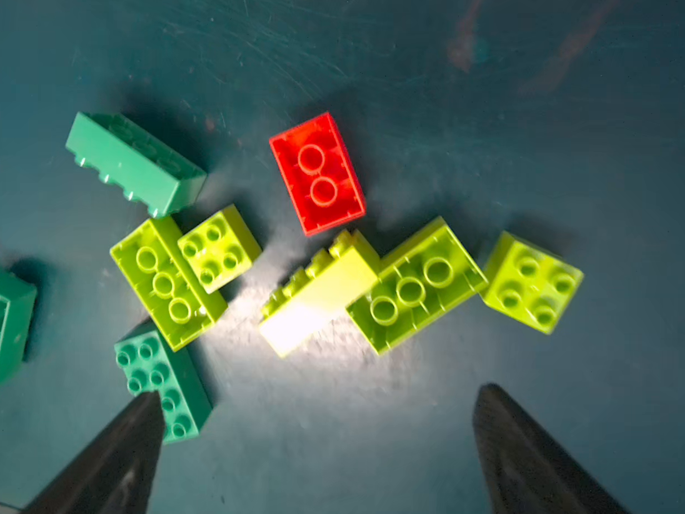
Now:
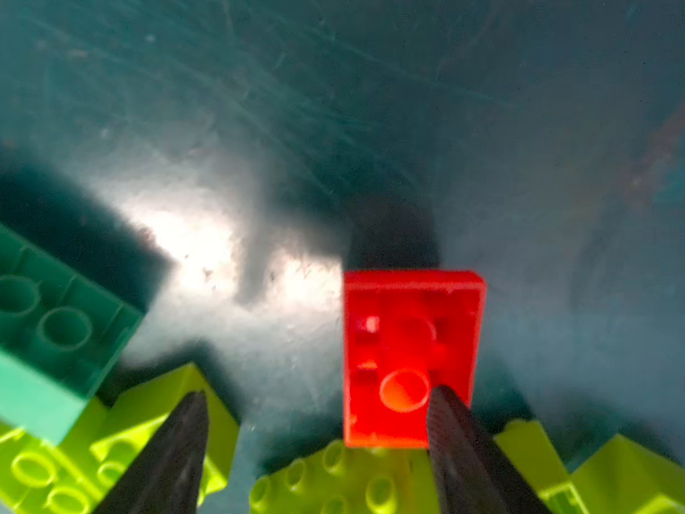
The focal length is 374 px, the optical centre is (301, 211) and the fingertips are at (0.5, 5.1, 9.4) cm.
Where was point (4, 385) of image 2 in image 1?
[143, 176]
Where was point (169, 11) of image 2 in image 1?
[219, 6]
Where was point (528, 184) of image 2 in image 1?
[400, 63]
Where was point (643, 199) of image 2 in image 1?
[465, 62]
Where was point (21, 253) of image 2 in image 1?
[148, 138]
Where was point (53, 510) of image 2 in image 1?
[155, 291]
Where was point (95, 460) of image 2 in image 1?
[179, 250]
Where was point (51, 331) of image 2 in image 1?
[163, 163]
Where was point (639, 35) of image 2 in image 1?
out of view
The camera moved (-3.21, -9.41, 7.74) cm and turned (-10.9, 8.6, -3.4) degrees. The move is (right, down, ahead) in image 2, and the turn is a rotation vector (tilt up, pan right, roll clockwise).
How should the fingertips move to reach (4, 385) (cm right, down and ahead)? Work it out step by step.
Match in image 1: (143, 176)
Lens distortion: small
With the camera's turn undone = (143, 176) rotated by (10.9, -8.6, 3.4) degrees = (68, 83)
Parallax in y = 83 − 385 = -302 px
Pixels from centre = 83 − 211 = -128 px
Depth = (focal length × move down − pixels from centre × move ahead) ÷ parallax = (374 × (-9.41) − (-128) × 7.74) ÷ (-302) = (-3519.34 − (-990.72)) ÷ (-302) = -2528.62 ÷ (-302) = 8.4 cm
Right of the camera ≈ -6.7 cm
Down from the camera ≈ 3.6 cm
Offset = (right, down, depth) − fingertips = (-6.7, 3.6, 8.4) − (0.5, 5.1, 9.4) = (-7.2, -1.5, -1.0) cm
Between the fingers? no
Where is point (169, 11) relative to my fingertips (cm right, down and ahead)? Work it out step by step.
Match in image 1: (219, 6)
Lens distortion: small, but non-square pixels can throw off triangulation
Depth by eye ≈ 8.9 cm
Right of the camera ≈ -3.1 cm
Down from the camera ≈ -4.4 cm
Offset = (right, down, depth) − fingertips = (-3.1, -4.4, 8.9) − (0.5, 5.1, 9.4) = (-3.6, -9.5, -0.5) cm
Between the fingers? no
